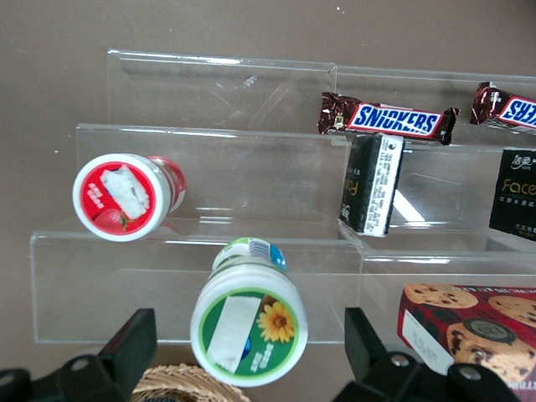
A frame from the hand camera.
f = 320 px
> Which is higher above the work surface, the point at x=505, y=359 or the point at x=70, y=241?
The point at x=505, y=359 is higher.
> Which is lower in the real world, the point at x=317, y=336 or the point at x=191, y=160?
The point at x=191, y=160 is lower.
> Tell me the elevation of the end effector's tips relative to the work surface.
The drop is 8.8in.
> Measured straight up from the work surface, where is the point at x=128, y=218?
Its height is 6.7in.
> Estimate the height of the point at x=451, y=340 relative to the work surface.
Its height is 8.3in.
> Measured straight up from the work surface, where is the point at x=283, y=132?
Its height is 0.0in.
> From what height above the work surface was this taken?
The camera is at 14.5in.
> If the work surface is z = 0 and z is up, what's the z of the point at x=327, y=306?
Its height is 5.6in.
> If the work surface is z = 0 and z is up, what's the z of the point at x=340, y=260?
It's 5.6in up.
